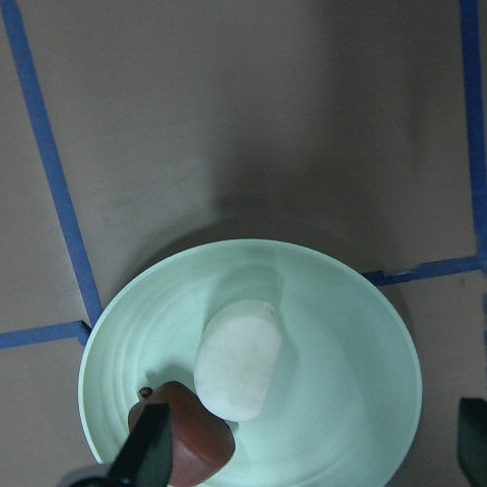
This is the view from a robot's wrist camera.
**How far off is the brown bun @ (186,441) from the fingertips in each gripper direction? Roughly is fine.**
2 inches to the left, 3 inches down and 4 inches forward from the fingertips.

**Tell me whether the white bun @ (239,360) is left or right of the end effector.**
That's left.

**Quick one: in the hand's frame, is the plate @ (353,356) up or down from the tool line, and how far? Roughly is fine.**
The up/down offset of the plate @ (353,356) from the tool axis, in the gripper's own frame, is 1 inch down.

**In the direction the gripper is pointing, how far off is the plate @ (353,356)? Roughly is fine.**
The plate @ (353,356): 5 inches.

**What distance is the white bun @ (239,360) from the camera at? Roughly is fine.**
Its depth is about 10 inches.

